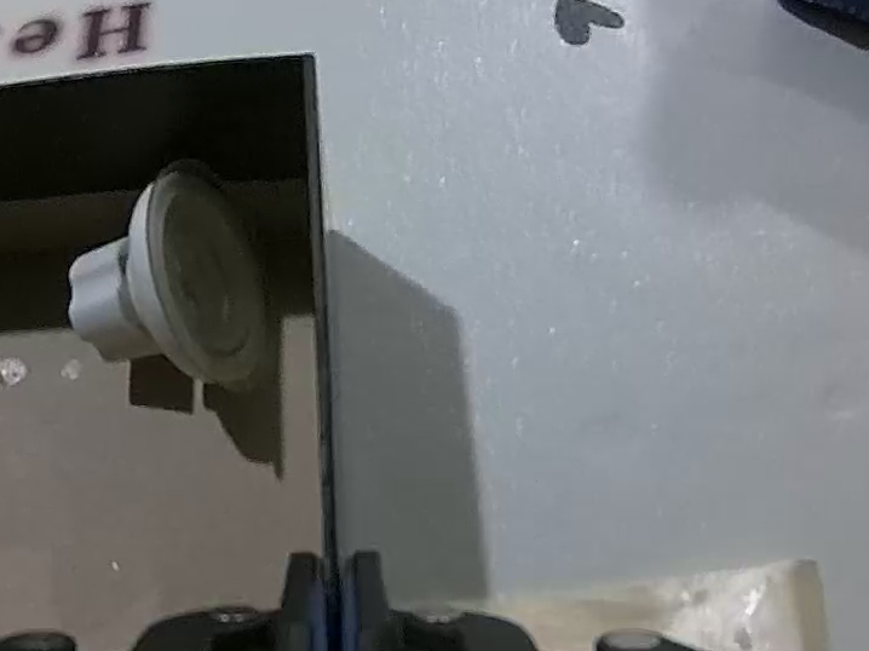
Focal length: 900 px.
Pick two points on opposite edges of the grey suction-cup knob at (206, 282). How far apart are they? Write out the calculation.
Real size ≈ 4.3 cm
Edges: (128, 360), (250, 239)
Size in pixels = √((250 - 128)² + (360 - 239)²) = 172 px
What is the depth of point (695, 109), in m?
0.27
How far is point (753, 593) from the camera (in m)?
0.20
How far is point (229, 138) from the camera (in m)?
0.22
